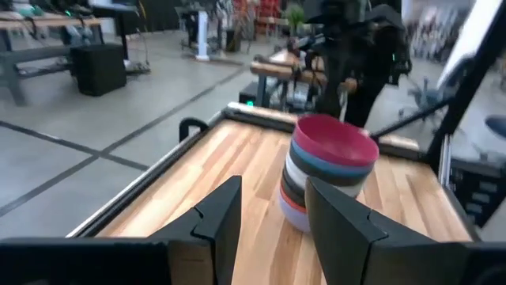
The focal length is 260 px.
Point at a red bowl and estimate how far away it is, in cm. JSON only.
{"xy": [333, 139], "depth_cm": 49.2}
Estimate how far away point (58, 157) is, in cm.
211.5
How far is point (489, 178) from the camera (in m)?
0.81
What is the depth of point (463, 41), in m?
3.29
